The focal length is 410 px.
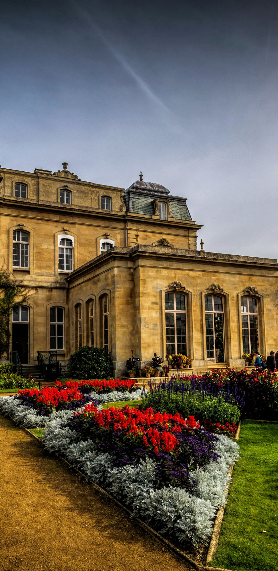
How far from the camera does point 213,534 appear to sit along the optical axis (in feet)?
13.6

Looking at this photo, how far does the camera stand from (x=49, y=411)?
914 cm

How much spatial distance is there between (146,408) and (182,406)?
861 millimetres

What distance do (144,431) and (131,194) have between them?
20921 mm

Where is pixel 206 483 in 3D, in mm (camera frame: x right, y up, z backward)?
(797, -2351, -4883)

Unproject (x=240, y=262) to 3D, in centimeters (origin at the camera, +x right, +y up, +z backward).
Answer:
(469, 105, -1903)

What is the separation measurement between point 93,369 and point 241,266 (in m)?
8.46

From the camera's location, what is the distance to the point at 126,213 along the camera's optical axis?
81.2ft

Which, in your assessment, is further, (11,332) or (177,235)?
(177,235)

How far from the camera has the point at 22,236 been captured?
22266 millimetres

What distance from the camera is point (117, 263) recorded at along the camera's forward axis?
657 inches

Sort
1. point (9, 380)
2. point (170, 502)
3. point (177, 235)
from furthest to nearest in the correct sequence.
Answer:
1. point (177, 235)
2. point (9, 380)
3. point (170, 502)

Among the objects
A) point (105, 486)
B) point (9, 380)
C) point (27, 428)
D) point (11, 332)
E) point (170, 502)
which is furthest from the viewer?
point (11, 332)

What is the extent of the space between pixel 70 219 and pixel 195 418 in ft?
56.6

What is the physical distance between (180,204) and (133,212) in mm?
4167

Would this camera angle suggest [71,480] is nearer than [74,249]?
Yes

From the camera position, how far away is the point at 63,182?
23.6 meters

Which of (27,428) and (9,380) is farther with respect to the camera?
(9,380)

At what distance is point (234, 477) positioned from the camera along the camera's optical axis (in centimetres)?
572

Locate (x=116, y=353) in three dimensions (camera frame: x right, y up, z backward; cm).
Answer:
(-89, -268, -1617)

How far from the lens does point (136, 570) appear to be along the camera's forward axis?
355cm

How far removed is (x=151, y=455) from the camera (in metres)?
5.43

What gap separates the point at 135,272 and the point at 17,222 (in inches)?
343
